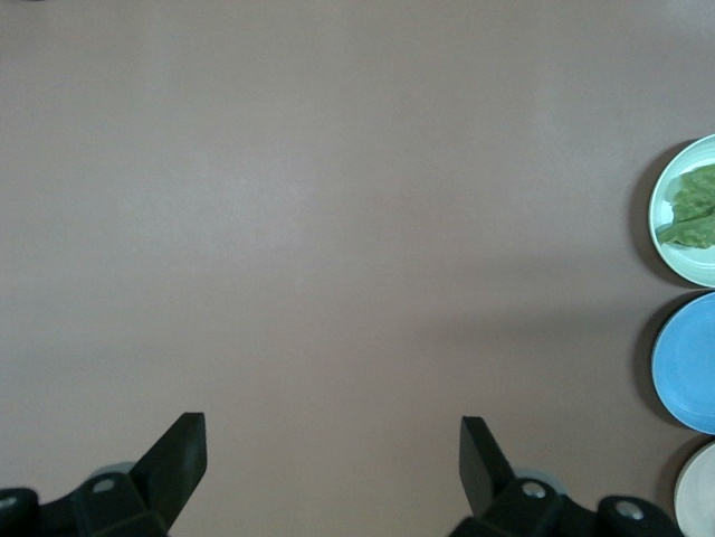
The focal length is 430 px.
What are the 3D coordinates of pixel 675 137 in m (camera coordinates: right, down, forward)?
(0.415, -0.180, 0.566)

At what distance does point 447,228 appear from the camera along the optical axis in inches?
23.11

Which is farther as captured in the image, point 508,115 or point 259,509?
point 259,509

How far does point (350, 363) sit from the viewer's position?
60.7 cm

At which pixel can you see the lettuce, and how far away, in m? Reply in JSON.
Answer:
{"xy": [695, 210], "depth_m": 0.562}

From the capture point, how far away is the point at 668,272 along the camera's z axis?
58.2cm

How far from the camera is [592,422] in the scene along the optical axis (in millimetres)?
602

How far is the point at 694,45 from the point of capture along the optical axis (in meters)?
0.556

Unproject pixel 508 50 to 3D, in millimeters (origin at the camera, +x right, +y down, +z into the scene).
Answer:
(194, -292, 564)

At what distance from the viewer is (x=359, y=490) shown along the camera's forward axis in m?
0.622

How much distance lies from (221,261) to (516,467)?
507 mm

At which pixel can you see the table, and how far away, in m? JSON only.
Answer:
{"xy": [333, 448], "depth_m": 0.618}

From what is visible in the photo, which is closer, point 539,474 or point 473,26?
point 473,26

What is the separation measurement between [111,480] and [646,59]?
0.708 metres

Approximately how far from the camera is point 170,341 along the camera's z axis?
613 mm

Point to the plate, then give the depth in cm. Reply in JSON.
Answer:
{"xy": [667, 253], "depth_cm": 56.9}

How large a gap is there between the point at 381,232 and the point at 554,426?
1.199 feet

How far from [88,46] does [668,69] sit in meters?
0.772

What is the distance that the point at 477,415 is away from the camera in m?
0.607
